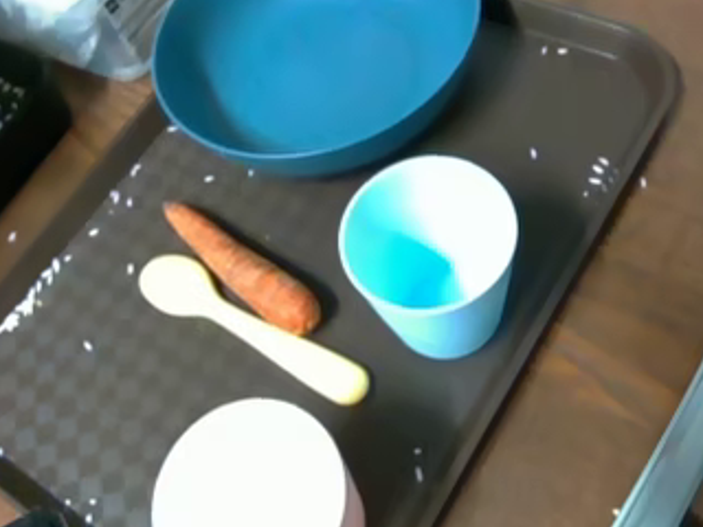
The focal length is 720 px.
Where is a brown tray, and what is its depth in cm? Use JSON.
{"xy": [86, 385], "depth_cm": 39.7}
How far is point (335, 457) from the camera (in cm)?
26.3
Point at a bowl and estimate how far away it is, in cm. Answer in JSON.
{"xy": [317, 36], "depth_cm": 47.2}
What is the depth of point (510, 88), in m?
0.433
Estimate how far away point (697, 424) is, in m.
0.236
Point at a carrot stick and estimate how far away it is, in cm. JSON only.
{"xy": [266, 288], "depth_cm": 37.3}
